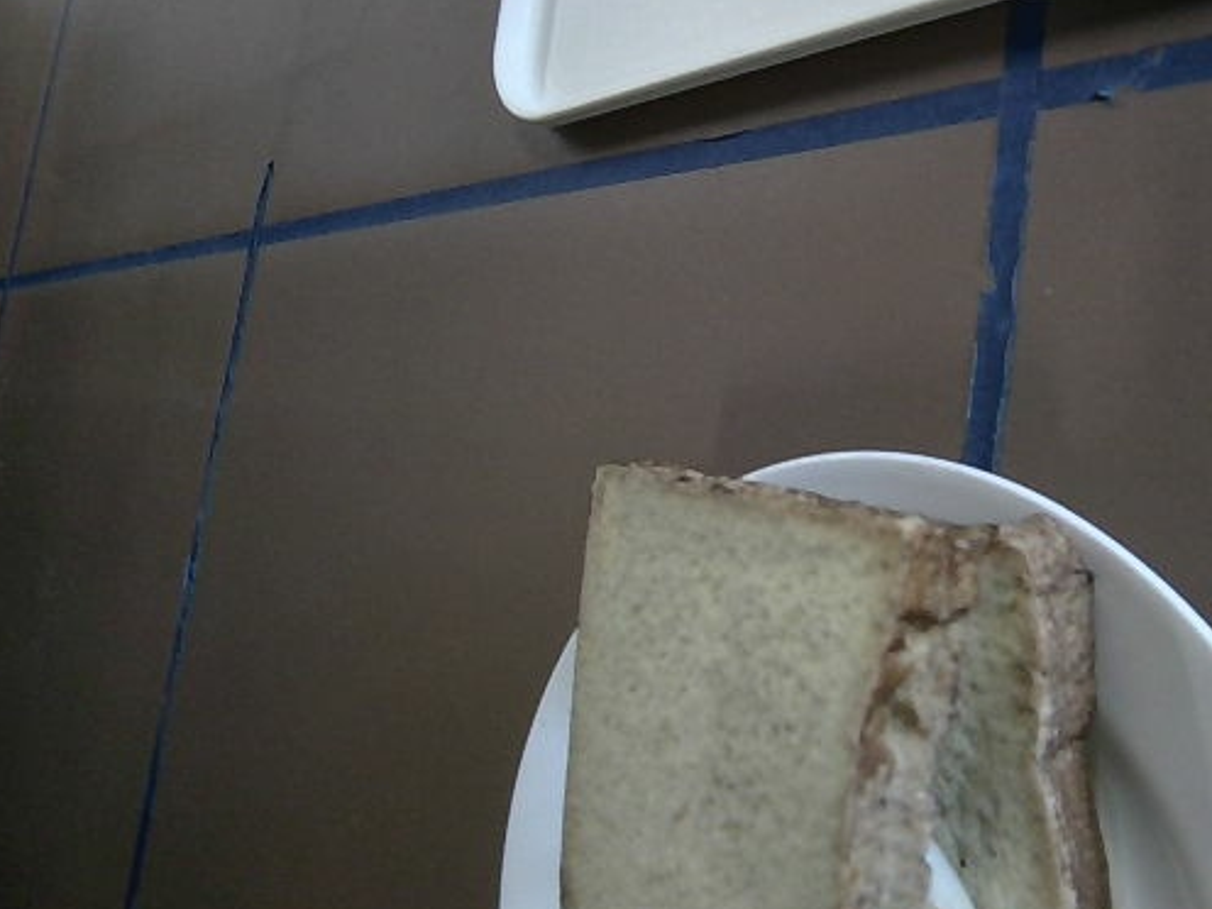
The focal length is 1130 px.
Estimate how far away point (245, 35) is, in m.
0.594
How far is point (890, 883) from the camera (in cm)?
15.3
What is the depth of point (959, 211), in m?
0.269
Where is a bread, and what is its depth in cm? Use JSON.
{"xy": [827, 690], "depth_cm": 16.1}
